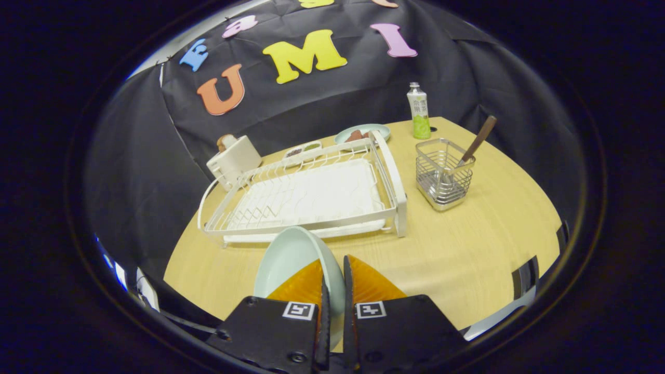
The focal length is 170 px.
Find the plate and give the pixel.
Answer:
(291,254)

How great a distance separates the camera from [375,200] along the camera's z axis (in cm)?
30.6

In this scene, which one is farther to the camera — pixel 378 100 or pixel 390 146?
pixel 378 100

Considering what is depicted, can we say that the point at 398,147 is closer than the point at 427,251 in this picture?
No

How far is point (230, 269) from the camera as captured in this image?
25.2cm

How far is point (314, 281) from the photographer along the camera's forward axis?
0.100 m

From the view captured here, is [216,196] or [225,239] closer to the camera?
[225,239]

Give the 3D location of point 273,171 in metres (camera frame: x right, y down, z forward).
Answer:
(-0.220, -0.080, 0.549)

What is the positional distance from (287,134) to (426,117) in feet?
2.050

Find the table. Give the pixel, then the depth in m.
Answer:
(467,249), 0.178 m

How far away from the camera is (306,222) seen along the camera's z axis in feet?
1.011

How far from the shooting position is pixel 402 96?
2.001 ft

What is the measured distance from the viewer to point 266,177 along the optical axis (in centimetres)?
52.4

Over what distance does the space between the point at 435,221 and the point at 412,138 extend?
35.8 centimetres

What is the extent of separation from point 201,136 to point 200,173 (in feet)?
0.855

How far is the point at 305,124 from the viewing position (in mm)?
719

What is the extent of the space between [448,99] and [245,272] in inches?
42.18

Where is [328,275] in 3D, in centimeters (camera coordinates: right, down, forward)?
(-0.6, 6.6, 10.2)

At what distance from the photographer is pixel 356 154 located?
473mm
